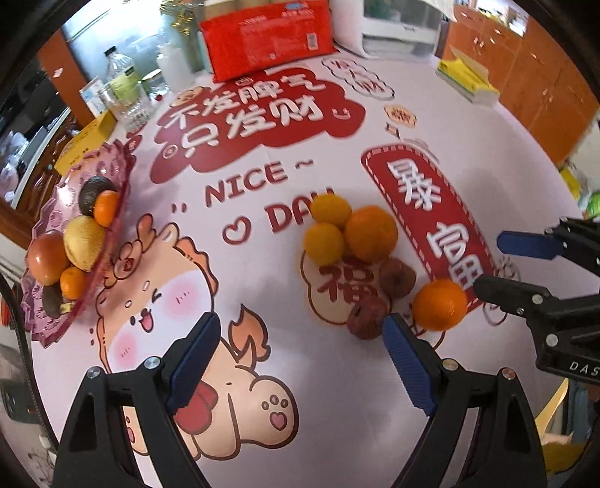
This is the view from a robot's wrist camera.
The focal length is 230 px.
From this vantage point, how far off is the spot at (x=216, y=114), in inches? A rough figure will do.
12 inches
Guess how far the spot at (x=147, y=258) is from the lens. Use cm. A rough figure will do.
21 centimeters
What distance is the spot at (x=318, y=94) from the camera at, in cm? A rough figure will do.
30 centimeters
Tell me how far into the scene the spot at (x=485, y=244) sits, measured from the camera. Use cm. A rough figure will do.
19 centimeters
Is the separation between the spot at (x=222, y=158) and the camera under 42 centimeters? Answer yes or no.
Yes
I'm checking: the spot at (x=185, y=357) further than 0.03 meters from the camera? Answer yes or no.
Yes
